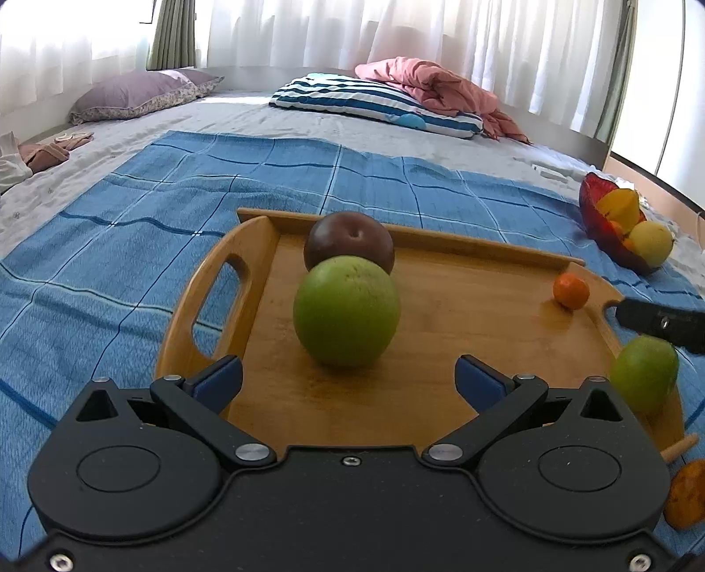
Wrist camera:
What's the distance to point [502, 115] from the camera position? That's 48.7 inches.
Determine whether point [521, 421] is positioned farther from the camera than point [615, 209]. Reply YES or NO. NO
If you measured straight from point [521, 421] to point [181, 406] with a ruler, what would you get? Close to 3.5 inches.
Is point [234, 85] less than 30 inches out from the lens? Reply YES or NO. NO
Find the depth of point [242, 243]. That's 9.0 inches.
